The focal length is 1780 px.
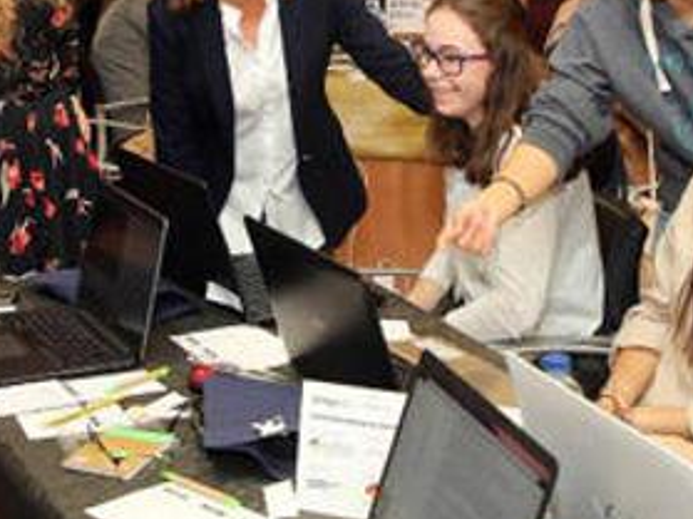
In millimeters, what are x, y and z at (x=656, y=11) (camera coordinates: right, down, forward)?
(586, -468, 3316)

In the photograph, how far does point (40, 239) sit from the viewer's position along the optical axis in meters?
3.89

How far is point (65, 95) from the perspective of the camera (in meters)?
3.84

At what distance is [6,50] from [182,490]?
4.78 feet

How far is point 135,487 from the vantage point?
2483 millimetres

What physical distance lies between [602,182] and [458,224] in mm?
1069

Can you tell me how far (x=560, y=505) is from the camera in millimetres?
2098

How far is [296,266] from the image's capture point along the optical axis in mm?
2688

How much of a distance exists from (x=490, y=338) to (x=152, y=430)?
0.90m

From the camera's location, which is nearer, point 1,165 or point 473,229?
point 473,229

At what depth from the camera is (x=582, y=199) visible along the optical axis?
3478 mm

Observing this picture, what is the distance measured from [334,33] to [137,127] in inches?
96.9

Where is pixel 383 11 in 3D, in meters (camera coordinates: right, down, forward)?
(0.14, -0.95, 6.78)

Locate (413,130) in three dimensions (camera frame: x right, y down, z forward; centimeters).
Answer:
(21, -41, 561)

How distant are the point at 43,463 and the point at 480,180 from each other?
4.38 feet

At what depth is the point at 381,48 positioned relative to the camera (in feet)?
12.5

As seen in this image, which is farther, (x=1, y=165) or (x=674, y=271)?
(x=1, y=165)

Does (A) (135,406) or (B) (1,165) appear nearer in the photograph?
(A) (135,406)

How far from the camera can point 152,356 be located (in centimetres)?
301

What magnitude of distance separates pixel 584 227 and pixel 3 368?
3.80 ft

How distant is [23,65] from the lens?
371 cm
